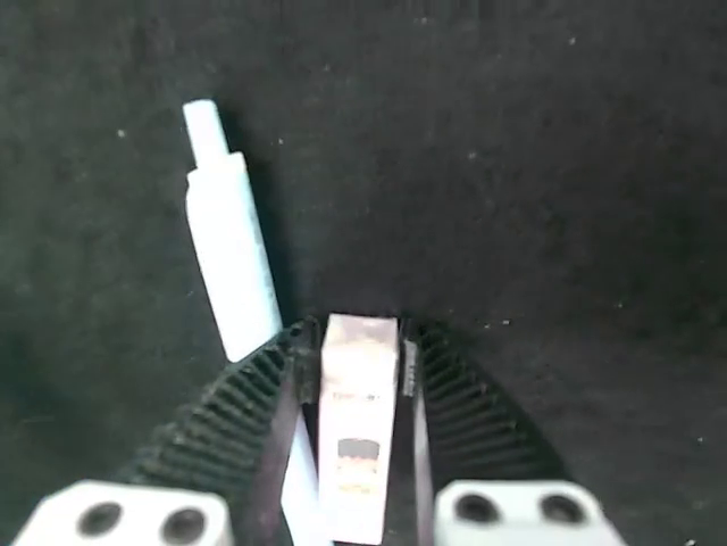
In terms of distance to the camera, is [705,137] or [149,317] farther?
[149,317]

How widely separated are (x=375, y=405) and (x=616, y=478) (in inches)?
3.01

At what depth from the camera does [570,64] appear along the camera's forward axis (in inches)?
3.70

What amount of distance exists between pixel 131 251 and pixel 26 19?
49mm

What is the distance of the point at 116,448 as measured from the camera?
0.149 meters

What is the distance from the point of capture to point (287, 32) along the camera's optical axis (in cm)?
9.4

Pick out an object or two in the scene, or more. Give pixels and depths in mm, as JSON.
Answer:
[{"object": "small eraser", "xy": [358, 438], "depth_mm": 122}]

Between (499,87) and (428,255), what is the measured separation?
3.7 centimetres

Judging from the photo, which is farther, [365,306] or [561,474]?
[365,306]

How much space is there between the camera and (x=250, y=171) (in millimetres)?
107

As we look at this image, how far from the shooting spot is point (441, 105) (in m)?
0.099

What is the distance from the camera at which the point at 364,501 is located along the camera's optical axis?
132 mm

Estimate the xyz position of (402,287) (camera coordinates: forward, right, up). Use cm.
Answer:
(11.8, 1.1, -0.5)

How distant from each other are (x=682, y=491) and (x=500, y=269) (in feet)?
0.297

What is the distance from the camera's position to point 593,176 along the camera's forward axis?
10.3 cm

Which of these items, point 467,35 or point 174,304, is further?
point 174,304

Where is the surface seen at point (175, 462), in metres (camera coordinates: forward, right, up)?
(0.086, -0.030, -0.033)

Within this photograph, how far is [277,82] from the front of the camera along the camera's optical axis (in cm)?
9.8
